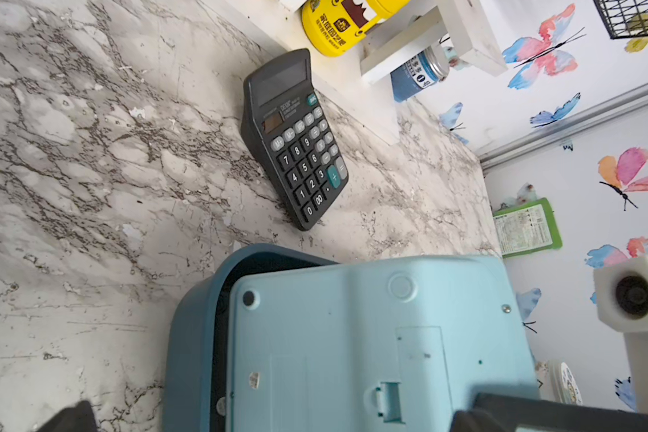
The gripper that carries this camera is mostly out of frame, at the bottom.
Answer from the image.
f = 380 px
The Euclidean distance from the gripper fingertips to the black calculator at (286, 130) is 11.4 inches.
